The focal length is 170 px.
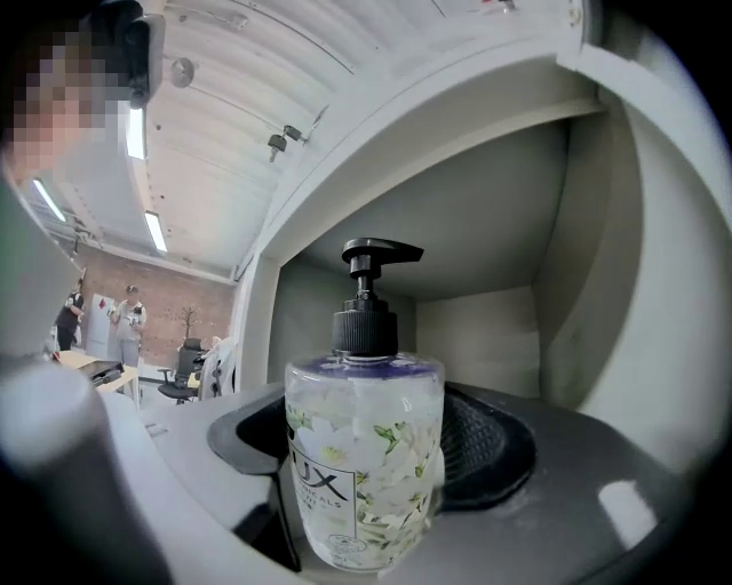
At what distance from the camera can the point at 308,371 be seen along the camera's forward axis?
0.073 m

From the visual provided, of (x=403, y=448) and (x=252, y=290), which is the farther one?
(x=252, y=290)

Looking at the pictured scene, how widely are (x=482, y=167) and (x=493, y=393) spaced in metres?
0.133

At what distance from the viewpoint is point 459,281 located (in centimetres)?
29.2

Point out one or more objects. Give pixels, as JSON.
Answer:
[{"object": "pump bottle", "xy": [364, 457]}]

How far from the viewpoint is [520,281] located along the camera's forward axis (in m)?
0.267

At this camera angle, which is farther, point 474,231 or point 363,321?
point 474,231

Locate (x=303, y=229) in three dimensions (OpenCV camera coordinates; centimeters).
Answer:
(-4.7, -4.8, 12.1)

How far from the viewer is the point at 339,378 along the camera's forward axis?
2.64 inches

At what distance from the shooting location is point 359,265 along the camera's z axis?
91 mm

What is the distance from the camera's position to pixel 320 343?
0.765 feet

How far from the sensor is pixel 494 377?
0.297m

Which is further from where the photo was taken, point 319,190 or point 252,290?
point 252,290

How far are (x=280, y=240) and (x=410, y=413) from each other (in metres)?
0.153

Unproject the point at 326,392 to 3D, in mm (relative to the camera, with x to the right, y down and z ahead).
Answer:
(-17, 41, 66)

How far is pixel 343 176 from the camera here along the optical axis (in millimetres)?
81

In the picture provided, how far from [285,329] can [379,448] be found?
177mm

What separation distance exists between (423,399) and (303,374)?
56mm
